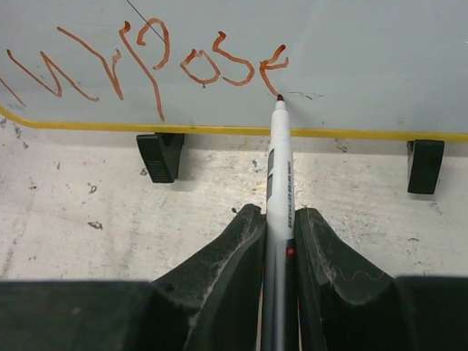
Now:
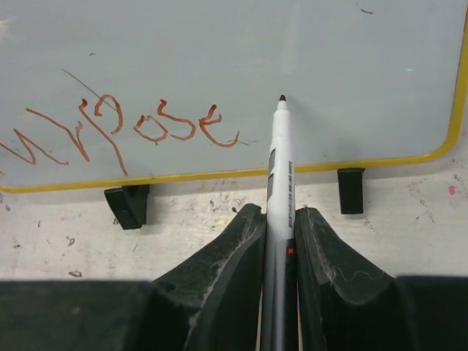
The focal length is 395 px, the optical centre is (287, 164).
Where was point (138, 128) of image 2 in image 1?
[185, 66]
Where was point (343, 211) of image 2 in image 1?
[410, 189]
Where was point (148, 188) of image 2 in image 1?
[183, 138]
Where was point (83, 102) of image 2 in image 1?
[126, 26]
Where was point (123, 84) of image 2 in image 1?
[177, 7]
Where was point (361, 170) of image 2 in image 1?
[440, 143]
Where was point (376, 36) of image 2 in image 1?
out of view
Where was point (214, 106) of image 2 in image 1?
[282, 47]
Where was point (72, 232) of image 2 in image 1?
[95, 179]
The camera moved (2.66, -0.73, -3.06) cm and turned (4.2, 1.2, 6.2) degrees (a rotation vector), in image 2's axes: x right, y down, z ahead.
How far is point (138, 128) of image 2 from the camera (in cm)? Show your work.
Same point in image 1: (185, 66)
Lens distortion: small
Without the rotation = (185, 66) rotated by (-4.2, -1.2, -6.2) degrees = (169, 108)
Disparity in x = 169 − 138 = 31 px
Pixels from centre = 169 − 287 = -118 px
Depth = (focal length × move right − pixels from centre × move ahead) / disparity = (395 × 2.66 − (-118) × (-3.06)) / 31 = (1050.7 − 361.08) / 31 = 689.62 / 31 = 22.2 cm
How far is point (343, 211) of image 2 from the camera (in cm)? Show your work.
Same point in image 1: (410, 189)
Lens distortion: small
Without the rotation = (410, 189) rotated by (-4.2, -1.2, -6.2) degrees = (405, 205)
Disparity in x = 405 − 343 = 62 px
Pixels from centre = 405 − 287 = 118 px
Depth = (focal length × move right − pixels from centre × move ahead) / disparity = (395 × 2.66 − 118 × (-3.06)) / 62 = (1050.7 − (-361.08)) / 62 = 1411.78 / 62 = 22.8 cm
